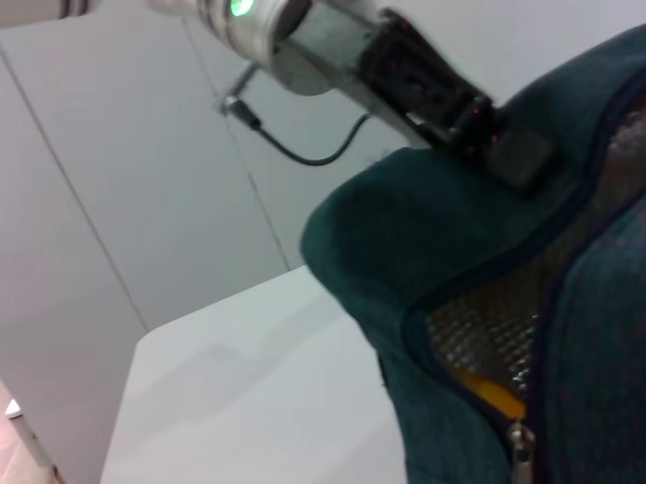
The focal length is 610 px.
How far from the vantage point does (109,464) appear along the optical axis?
1.535ft

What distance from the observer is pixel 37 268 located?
136.2 cm

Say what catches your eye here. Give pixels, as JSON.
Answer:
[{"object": "banana", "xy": [485, 391]}]

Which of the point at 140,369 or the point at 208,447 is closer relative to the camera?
the point at 208,447

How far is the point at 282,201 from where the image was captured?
53.57 inches

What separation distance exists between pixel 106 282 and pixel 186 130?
40.0 cm

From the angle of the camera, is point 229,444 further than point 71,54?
No

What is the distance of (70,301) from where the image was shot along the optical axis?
139.8cm

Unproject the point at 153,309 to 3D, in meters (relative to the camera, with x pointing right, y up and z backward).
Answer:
(-0.410, -0.152, -1.430)

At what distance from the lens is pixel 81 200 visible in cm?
131.9

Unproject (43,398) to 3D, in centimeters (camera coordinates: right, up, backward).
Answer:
(-68.6, -37.2, -148.3)

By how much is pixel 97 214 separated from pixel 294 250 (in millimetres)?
435

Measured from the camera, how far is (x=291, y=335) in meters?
0.57

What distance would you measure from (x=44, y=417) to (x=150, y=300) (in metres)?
0.41

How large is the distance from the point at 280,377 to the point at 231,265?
0.93m

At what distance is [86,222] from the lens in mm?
1340

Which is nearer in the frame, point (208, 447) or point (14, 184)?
point (208, 447)

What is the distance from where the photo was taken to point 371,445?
387 mm
